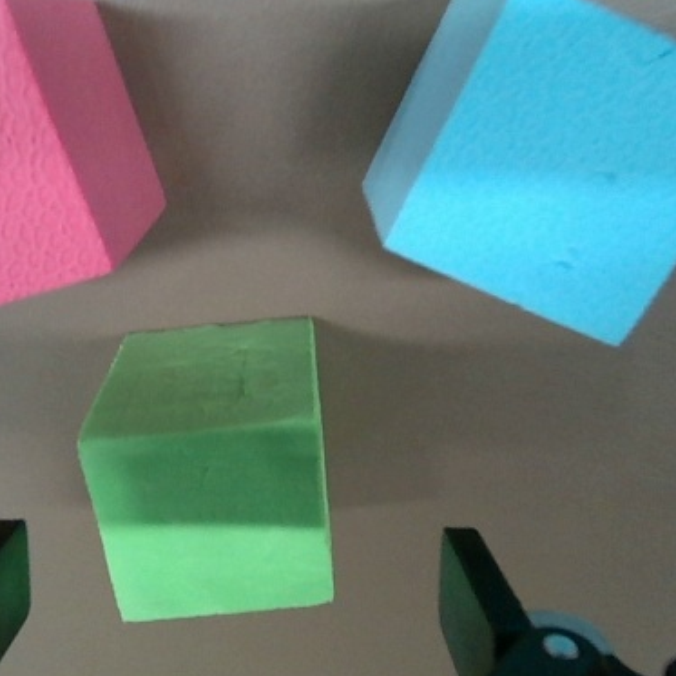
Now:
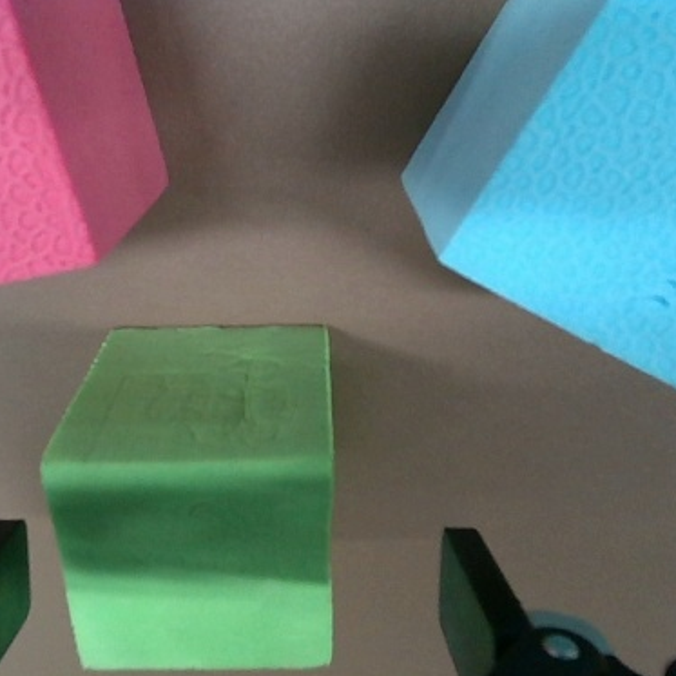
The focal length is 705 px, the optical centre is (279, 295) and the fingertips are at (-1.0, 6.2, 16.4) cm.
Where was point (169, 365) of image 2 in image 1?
[178, 358]
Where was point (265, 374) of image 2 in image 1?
[259, 359]
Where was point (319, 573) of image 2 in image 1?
[317, 519]
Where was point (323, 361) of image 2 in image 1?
[309, 345]
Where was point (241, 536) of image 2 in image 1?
[247, 491]
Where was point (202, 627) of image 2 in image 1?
[220, 576]
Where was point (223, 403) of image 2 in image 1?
[225, 384]
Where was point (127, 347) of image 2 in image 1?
[141, 347]
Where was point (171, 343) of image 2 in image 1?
[178, 341]
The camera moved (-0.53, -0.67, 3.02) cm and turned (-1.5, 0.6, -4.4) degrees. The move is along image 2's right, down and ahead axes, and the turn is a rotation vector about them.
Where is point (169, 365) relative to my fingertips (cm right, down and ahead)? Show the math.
In image 1: (178, 358)
Lens distortion: small
With the camera's turn undone = (178, 358) rotated by (1.5, -0.6, 4.4) degrees = (167, 331)
Disparity in y = 331 - 365 = -34 px
Pixels from centre = 331 - 295 = 36 px
Depth = (focal length × move down - pixels from centre × move ahead) / disparity = (705 × (-0.67) - 36 × 3.02) / (-34) = (-472.35 - 108.72) / (-34) = -581.07 / (-34) = 17.1 cm
Right of the camera = (x - centre x) × depth / focal length = (169 - 279) × 17.1 / 705 = -2.7 cm
Down from the camera = (y - centre y) × depth / focal length = (365 - 295) × 17.1 / 705 = 1.7 cm
From the fingertips = (right, down, depth) - fingertips = (-2.7, 1.7, 17.1) - (-1.0, 6.2, 16.4) = (-1.7, -4.5, 0.7) cm
Between the fingers? no
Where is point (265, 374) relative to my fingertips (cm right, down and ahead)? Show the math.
In image 1: (259, 359)
Lens distortion: small
With the camera's turn undone = (259, 359) rotated by (1.5, -0.6, 4.4) degrees = (248, 338)
Disparity in y = 338 - 374 = -36 px
Pixels from centre = 338 - 295 = 43 px
Depth = (focal length × move down - pixels from centre × move ahead) / disparity = (705 × (-0.67) - 43 × 3.02) / (-36) = (-472.35 - 129.86) / (-36) = -602.21 / (-36) = 16.7 cm
Right of the camera = (x - centre x) × depth / focal length = (265 - 279) × 16.7 / 705 = -0.3 cm
Down from the camera = (y - centre y) × depth / focal length = (374 - 295) × 16.7 / 705 = 1.9 cm
From the fingertips = (right, down, depth) - fingertips = (-0.3, 1.9, 16.7) - (-1.0, 6.2, 16.4) = (0.7, -4.3, 0.3) cm
Between the fingers? no
